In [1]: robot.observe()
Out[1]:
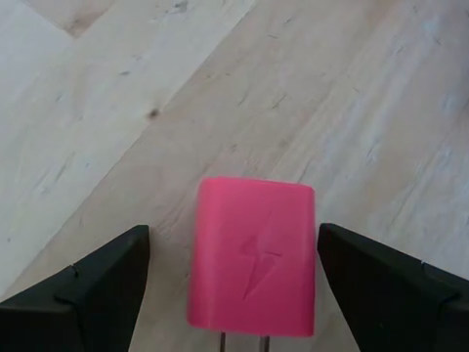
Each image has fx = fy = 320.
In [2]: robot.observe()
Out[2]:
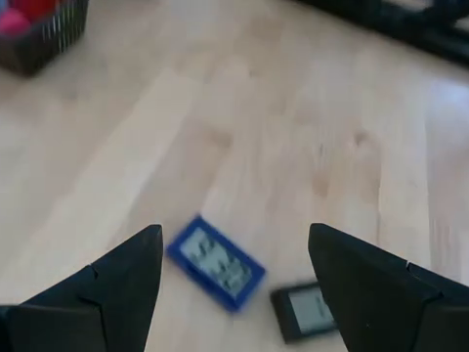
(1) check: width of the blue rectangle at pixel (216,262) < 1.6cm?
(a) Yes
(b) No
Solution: b
